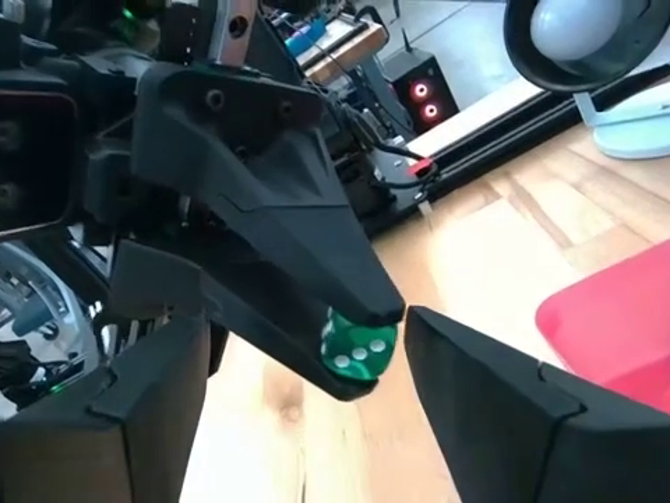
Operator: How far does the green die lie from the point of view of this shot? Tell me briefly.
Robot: Looks like 10 cm.
